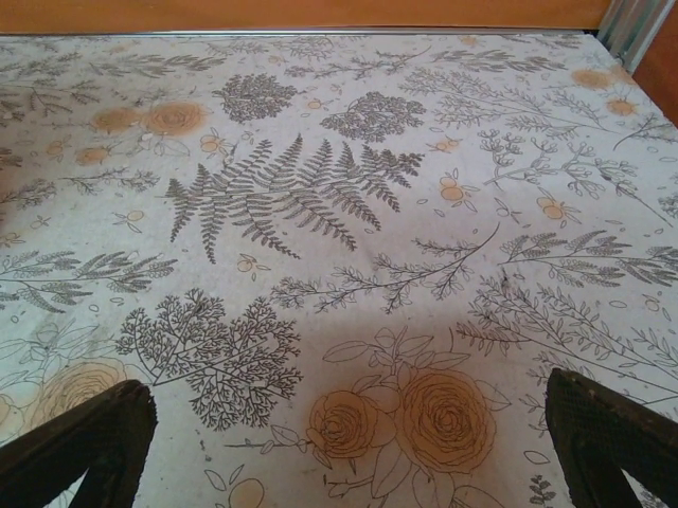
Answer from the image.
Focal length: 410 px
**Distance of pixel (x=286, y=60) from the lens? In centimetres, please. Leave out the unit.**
33.0

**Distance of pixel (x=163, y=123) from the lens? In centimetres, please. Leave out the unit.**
27.7

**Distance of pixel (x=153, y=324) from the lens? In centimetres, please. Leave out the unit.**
18.6

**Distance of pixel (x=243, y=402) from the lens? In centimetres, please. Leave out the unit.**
16.5

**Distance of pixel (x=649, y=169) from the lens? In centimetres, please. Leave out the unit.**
25.7

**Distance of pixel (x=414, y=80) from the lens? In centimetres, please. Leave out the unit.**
31.5

